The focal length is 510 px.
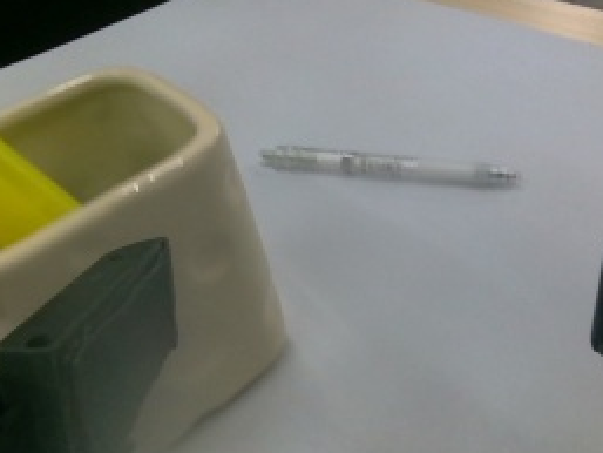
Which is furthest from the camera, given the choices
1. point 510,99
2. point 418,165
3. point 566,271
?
point 510,99

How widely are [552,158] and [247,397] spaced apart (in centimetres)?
20.1

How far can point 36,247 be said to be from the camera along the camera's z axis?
0.121 m

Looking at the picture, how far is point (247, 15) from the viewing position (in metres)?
0.485

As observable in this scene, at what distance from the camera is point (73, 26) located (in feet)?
2.563

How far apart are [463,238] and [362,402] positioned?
0.313 feet

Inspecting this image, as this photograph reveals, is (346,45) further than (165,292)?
Yes

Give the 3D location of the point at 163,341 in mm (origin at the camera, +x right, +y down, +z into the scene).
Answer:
(-25, 21, 93)

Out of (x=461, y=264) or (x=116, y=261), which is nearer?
(x=116, y=261)

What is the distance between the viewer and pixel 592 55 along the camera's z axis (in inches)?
13.14

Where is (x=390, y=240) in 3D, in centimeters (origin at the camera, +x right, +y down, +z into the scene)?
(4.4, 0.7, 24.7)

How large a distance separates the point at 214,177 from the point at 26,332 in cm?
8.0

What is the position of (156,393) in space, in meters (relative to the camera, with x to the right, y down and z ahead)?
(-0.046, 0.053, 0.165)

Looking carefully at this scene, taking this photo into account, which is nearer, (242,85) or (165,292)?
(165,292)

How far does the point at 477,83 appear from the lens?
33.4 centimetres

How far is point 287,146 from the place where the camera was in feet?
0.995

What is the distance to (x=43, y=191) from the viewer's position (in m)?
0.150

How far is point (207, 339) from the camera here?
16.8 cm

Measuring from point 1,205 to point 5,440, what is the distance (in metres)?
0.100

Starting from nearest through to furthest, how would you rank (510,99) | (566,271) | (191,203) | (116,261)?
(116,261)
(191,203)
(566,271)
(510,99)

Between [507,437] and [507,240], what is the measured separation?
95 mm

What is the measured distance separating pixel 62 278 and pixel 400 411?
12.4 centimetres

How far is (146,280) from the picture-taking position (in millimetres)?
86
